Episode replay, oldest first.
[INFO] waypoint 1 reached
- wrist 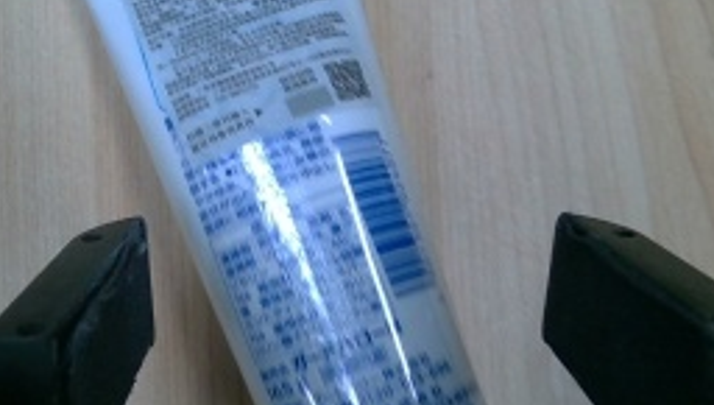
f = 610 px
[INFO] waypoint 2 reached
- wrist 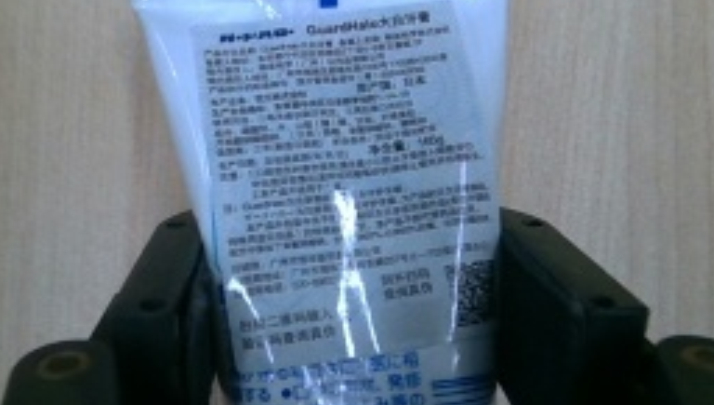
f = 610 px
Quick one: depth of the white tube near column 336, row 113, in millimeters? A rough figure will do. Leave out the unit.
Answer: 78
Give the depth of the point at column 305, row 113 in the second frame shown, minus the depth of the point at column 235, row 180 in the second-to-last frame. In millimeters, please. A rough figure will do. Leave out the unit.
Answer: -32
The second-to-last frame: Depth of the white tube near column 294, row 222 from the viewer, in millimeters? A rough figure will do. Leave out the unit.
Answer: 107
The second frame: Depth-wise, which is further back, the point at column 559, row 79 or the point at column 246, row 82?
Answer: point at column 559, row 79
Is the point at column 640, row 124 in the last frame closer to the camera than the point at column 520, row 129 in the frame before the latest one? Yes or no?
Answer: Yes.
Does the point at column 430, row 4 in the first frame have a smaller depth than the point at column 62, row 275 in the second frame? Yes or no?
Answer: No.
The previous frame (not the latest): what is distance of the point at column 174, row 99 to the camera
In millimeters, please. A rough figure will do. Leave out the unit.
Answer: 114
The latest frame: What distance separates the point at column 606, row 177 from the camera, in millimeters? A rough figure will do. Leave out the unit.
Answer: 116
